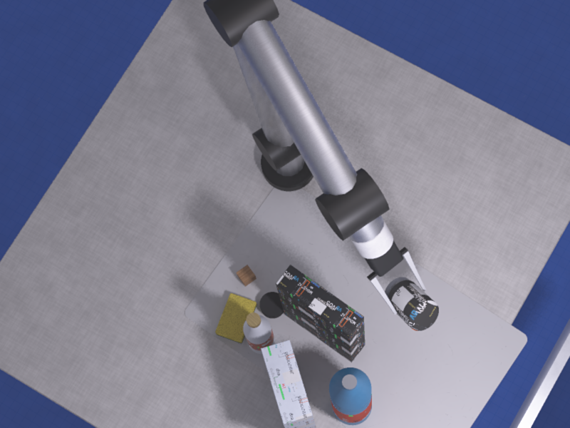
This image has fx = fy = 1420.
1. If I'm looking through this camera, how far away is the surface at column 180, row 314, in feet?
Roughly 10.6 feet.
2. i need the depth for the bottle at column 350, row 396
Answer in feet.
Roughly 9.5 feet.
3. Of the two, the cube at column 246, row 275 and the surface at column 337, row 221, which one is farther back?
The cube at column 246, row 275.
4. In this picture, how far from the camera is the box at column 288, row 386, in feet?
Roughly 9.7 feet.
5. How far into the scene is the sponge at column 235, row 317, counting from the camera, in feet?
Roughly 10.5 feet.
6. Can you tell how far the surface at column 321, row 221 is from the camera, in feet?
Roughly 10.7 feet.
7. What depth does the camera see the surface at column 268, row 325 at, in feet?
Roughly 10.1 feet.
